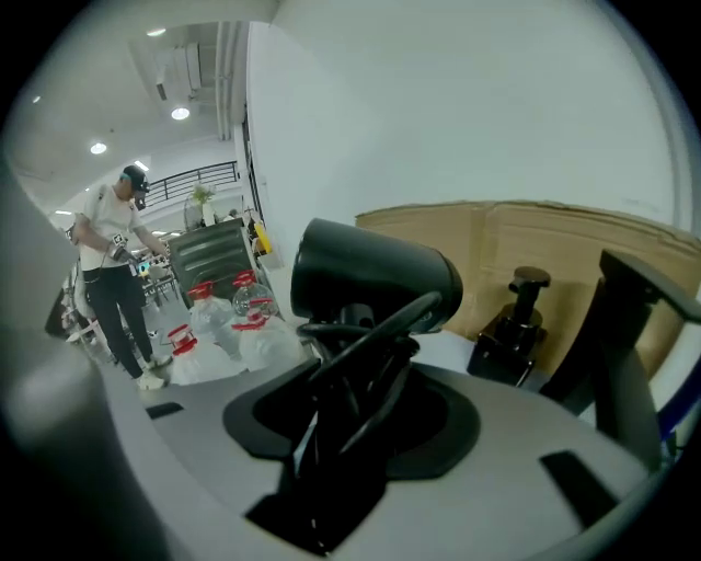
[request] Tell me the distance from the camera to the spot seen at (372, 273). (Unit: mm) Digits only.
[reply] 99
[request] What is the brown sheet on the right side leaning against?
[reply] The white wall
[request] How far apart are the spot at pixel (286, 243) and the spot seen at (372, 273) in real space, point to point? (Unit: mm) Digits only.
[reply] 1224
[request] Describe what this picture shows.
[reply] A fisheye view shows a black cylindrical device with cables on a grey surface, with cardboard against a white wall on the right, and clear jugs and a standing person in a cap on the left.
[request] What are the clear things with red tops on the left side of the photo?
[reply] They look like large clear plastic bottles or jugs with red caps.
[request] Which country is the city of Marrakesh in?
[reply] Marrakesh is in Morocco.
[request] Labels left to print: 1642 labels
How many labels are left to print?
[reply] 1642 labels
